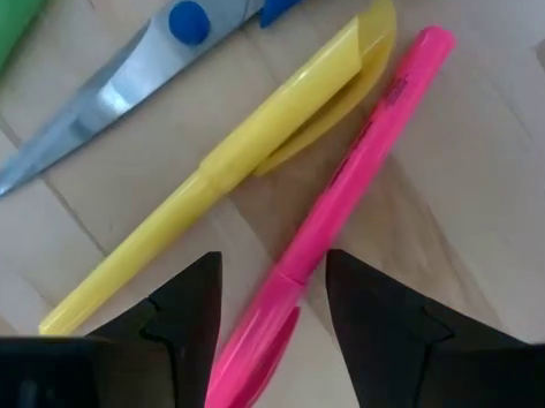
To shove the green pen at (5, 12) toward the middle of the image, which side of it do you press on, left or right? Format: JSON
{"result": "left"}
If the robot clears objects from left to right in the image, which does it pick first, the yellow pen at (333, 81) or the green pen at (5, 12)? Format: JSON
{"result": "the green pen"}
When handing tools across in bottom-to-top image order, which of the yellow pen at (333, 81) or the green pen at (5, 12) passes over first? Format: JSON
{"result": "the yellow pen"}
